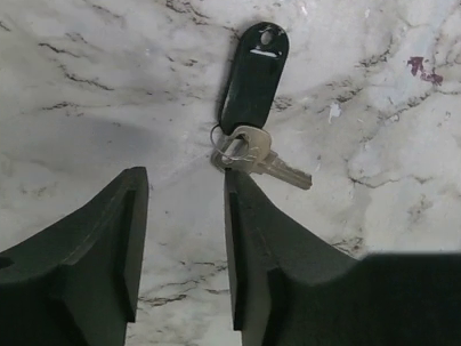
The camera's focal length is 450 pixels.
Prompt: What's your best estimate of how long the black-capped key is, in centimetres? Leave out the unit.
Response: 4.2

